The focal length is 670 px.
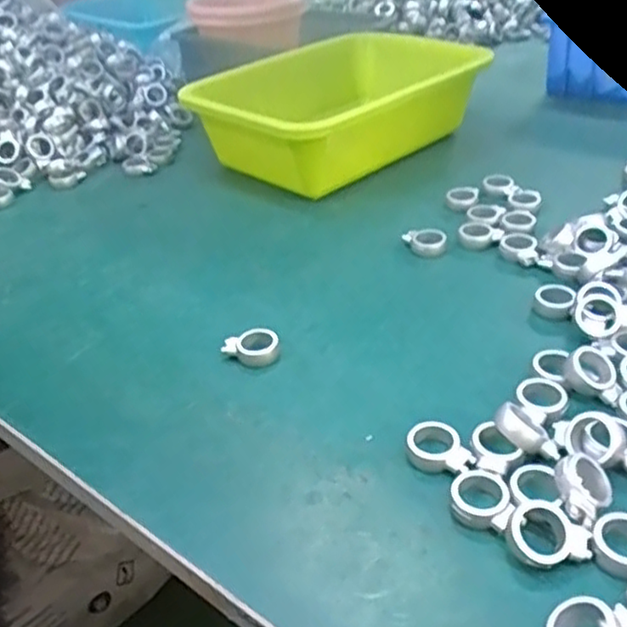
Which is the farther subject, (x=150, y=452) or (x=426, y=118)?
(x=426, y=118)

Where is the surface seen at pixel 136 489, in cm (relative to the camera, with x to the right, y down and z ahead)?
(-8.7, 8.6, 32.7)

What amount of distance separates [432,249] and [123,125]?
426 millimetres

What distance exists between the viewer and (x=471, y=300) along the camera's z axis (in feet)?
1.457

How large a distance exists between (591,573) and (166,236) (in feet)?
1.330

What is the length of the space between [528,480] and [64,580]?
0.745 metres

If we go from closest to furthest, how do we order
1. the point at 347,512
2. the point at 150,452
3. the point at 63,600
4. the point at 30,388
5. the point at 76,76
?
the point at 347,512 < the point at 150,452 < the point at 30,388 < the point at 76,76 < the point at 63,600

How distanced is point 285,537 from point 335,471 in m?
0.044

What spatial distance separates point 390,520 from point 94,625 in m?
0.796

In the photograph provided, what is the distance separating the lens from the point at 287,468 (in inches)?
13.05

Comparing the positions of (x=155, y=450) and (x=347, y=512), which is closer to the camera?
(x=347, y=512)

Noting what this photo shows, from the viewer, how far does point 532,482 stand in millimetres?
313

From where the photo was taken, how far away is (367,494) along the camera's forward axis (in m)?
0.317

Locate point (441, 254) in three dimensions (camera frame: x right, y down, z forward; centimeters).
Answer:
(9.4, -4.3, 49.3)

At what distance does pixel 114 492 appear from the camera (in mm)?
326

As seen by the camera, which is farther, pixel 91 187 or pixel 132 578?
pixel 132 578

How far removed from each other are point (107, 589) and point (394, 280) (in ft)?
2.298

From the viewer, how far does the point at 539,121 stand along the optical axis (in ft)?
2.351

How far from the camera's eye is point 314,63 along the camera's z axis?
736 mm

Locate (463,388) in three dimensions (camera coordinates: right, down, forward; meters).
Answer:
(0.084, 0.042, 0.374)

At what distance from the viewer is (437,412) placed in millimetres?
359

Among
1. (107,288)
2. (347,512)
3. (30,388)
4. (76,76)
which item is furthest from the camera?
(76,76)

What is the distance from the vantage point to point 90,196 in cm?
62.3
